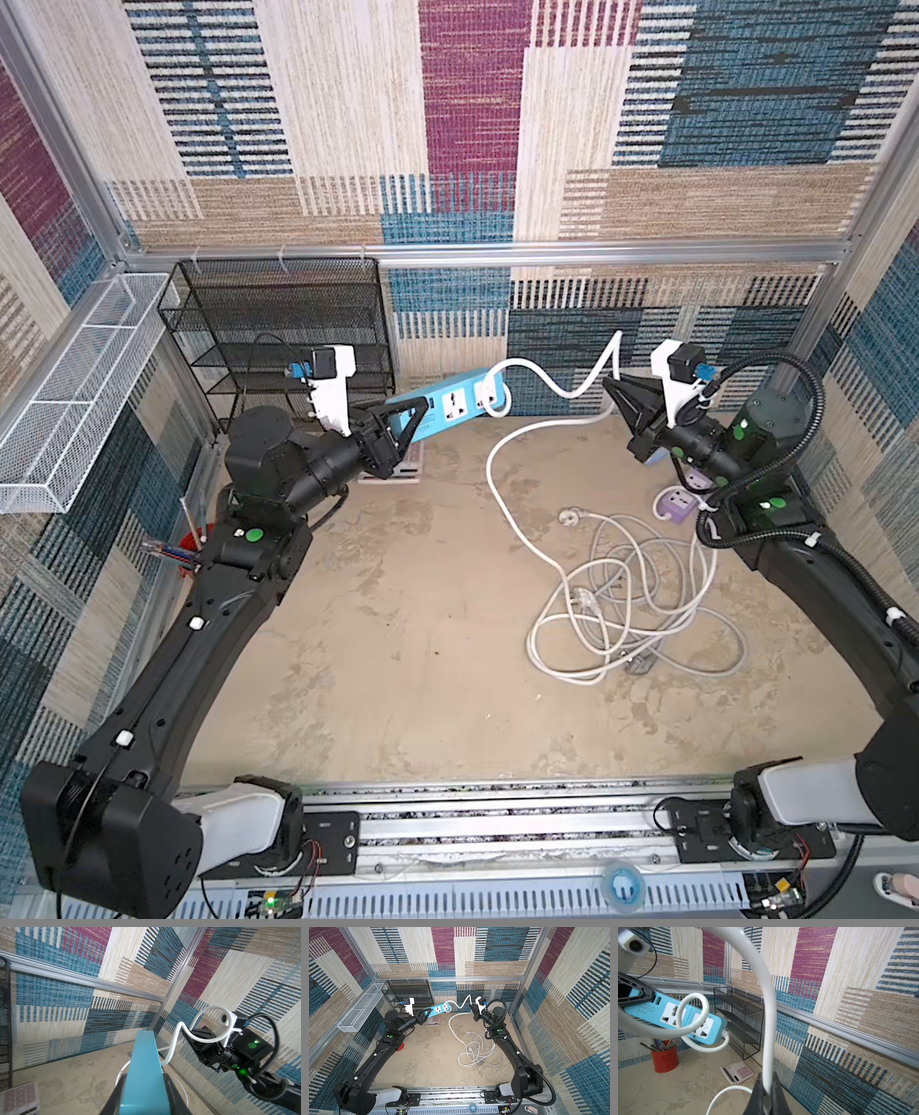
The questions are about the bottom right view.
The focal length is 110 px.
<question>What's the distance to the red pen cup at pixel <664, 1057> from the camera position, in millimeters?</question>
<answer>493</answer>
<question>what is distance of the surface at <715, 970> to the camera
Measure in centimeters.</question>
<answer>71.3</answer>
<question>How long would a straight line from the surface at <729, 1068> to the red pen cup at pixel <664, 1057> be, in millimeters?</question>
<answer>298</answer>
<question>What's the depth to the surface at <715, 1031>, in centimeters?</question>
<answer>18.2</answer>
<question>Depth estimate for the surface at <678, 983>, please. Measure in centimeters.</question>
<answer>57.0</answer>
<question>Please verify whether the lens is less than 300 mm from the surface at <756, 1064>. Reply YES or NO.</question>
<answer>NO</answer>
